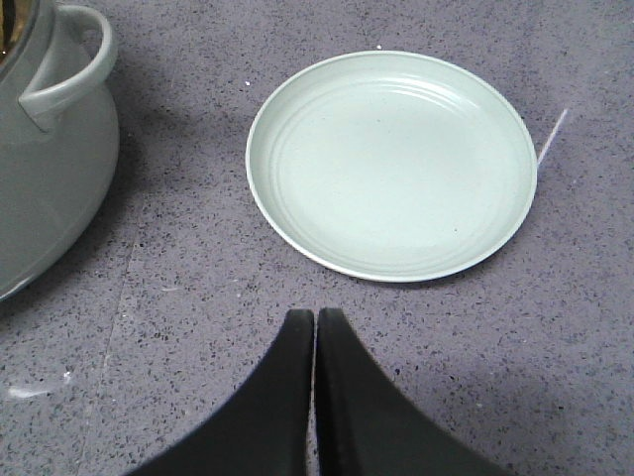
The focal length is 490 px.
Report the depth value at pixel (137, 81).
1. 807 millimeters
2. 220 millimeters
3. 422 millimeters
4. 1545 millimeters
3. 422 millimeters

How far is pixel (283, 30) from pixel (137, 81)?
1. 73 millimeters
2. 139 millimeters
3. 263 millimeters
2. 139 millimeters

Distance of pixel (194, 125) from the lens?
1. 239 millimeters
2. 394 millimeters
2. 394 millimeters

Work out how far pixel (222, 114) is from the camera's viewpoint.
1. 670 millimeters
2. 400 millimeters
2. 400 millimeters

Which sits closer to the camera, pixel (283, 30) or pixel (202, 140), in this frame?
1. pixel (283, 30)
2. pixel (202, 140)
2. pixel (202, 140)

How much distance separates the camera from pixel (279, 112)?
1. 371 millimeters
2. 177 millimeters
1. 371 millimeters

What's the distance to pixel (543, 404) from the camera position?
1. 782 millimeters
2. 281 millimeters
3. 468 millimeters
2. 281 millimeters

